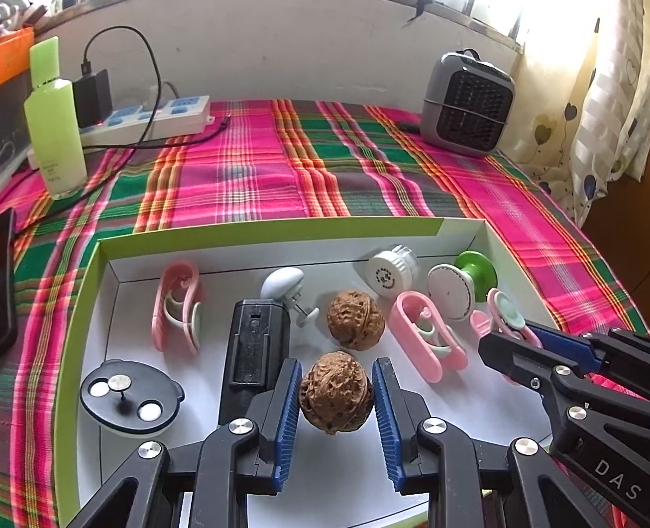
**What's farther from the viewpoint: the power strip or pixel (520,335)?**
the power strip

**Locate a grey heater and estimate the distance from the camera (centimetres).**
(468,103), 31 centimetres

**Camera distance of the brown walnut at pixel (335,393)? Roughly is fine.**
10 centimetres

